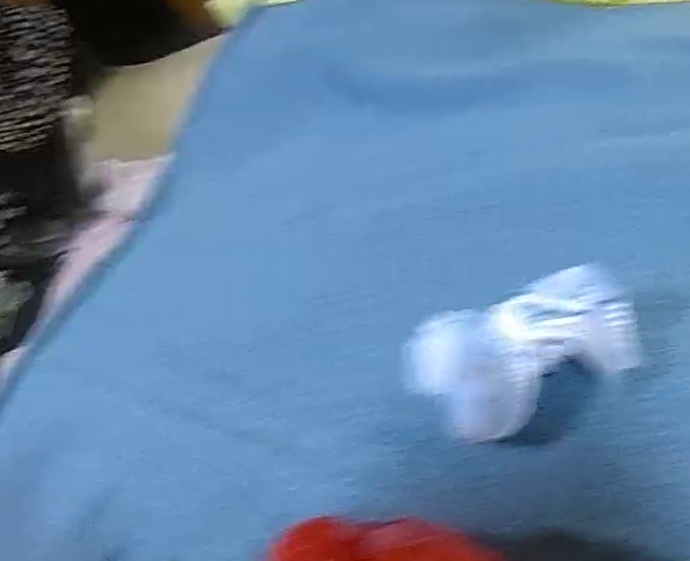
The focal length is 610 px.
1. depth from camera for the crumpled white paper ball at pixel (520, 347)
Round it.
7 in
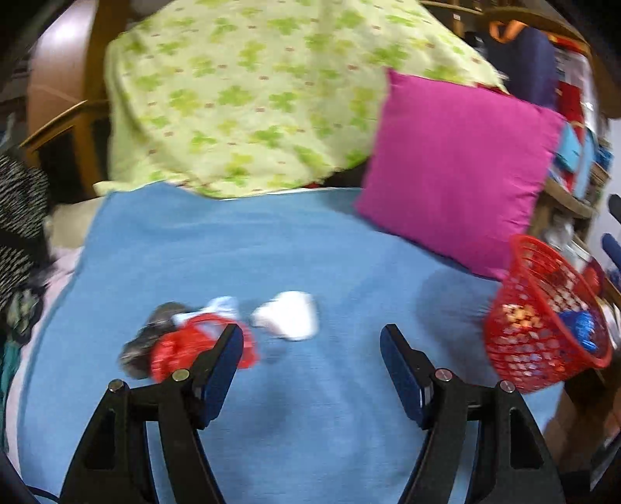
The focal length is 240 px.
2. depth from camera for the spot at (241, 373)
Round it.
9 in
